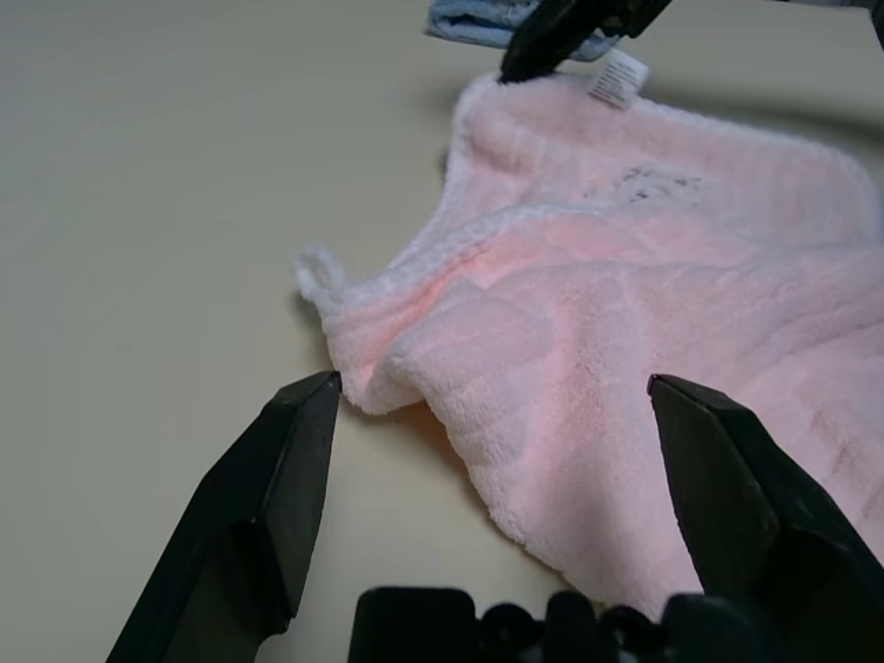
**I'm curious how wide the white tag is. [centimeters]**
2.5

**Seen from the camera, which is farther off, the towel at x=605, y=247 or the white tag?**
white tag

